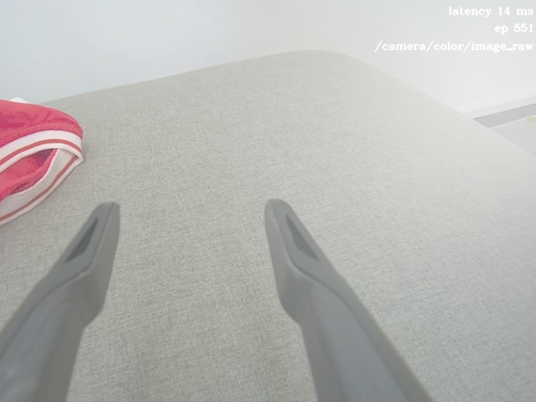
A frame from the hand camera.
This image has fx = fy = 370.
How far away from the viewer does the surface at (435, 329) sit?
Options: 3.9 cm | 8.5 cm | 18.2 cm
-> 18.2 cm
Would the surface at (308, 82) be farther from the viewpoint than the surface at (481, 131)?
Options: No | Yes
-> Yes
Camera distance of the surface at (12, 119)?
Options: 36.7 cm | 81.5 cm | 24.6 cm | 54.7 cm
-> 24.6 cm
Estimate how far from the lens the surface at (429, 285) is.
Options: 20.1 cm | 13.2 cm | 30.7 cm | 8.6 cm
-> 20.1 cm
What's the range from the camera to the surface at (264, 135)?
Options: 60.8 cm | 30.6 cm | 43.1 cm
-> 30.6 cm
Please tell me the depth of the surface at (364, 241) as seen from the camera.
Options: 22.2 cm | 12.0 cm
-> 22.2 cm
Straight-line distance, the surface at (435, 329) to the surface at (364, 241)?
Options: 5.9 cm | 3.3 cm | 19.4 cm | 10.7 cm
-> 5.9 cm
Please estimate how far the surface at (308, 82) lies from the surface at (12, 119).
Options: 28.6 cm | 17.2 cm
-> 28.6 cm
